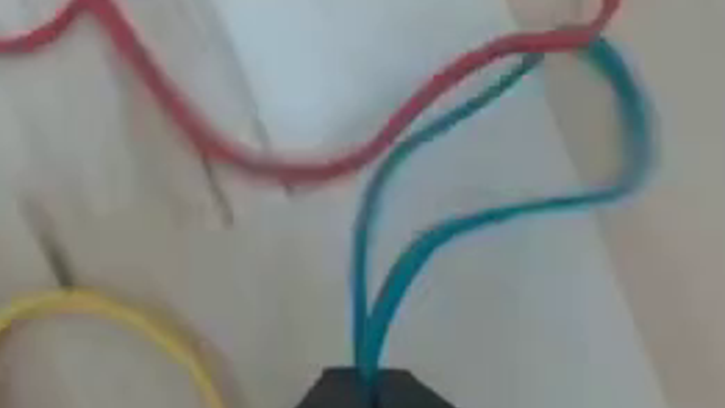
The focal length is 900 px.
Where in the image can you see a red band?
(220, 104)

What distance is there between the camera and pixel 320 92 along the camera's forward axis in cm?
14.2

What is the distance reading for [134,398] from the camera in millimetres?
136

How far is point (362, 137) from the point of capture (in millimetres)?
144

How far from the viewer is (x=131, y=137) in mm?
135

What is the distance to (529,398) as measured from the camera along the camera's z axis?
0.151 m

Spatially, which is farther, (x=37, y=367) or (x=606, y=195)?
(x=606, y=195)

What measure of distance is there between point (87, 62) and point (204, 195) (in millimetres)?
27

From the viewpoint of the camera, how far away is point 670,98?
156 mm

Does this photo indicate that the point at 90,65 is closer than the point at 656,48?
Yes

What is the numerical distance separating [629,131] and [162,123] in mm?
76

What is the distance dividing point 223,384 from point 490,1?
74 mm

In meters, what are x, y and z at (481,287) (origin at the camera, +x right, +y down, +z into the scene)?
(0.019, 0.014, 0.149)

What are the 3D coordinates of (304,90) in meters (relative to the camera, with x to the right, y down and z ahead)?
(-0.009, -0.018, 0.141)

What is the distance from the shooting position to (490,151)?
0.149 metres

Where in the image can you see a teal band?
[504, 198]

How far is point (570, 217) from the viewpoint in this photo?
0.152 metres

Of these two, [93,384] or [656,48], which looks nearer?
[93,384]
